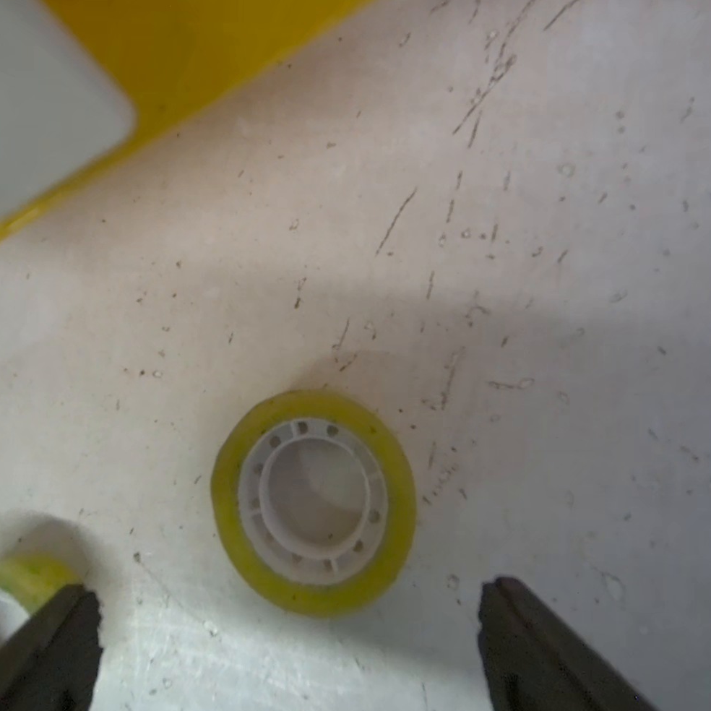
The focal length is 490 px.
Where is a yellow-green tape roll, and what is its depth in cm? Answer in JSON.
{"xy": [314, 501], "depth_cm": 13.1}
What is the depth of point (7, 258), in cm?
15.9
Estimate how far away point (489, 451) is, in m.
0.124
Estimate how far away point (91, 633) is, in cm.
9.5
